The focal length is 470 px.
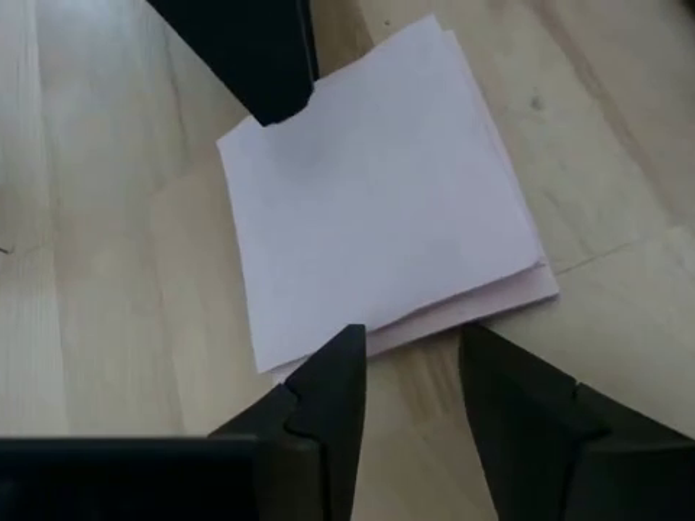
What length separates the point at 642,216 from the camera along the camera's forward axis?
0.101 meters

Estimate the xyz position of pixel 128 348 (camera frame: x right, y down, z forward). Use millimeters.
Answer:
(-70, 28, 153)

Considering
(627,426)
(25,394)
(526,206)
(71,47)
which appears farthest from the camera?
(71,47)

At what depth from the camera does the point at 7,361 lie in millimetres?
175

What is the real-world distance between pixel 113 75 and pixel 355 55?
0.107 meters

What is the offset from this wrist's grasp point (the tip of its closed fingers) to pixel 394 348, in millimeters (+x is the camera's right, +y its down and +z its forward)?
(-3, 2, 8)

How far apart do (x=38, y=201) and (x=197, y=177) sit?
3.13 inches

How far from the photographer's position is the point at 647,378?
0.094m

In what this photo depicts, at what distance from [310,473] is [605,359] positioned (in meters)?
0.074

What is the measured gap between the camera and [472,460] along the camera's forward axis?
10.4cm

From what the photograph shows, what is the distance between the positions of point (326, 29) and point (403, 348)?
10.4 cm

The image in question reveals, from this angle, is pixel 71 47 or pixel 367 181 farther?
pixel 71 47

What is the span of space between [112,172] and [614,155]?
0.541 feet

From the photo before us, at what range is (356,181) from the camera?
13.1 cm

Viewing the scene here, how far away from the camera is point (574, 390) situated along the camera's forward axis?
0.069 meters

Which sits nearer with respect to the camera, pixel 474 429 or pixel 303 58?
pixel 474 429

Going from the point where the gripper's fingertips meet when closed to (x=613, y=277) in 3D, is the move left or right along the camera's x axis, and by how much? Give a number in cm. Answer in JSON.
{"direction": "right", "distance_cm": 4.4}

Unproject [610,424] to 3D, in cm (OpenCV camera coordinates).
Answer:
(3.4, 2.1, 5.8)

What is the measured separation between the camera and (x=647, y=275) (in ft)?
0.323

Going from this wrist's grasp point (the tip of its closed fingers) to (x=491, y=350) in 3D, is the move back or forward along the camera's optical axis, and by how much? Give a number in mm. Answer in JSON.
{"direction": "back", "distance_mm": 22}

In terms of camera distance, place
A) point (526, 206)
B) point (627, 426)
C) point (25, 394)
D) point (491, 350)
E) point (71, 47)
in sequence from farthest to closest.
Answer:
point (71, 47)
point (25, 394)
point (526, 206)
point (491, 350)
point (627, 426)

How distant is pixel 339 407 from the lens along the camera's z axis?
69mm

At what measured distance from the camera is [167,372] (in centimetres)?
14.4

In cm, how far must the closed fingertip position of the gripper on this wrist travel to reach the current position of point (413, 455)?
2.6

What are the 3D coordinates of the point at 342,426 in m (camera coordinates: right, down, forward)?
(-0.001, 0.025, 0.072)

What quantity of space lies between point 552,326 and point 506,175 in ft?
0.124

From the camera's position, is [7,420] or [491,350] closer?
[491,350]
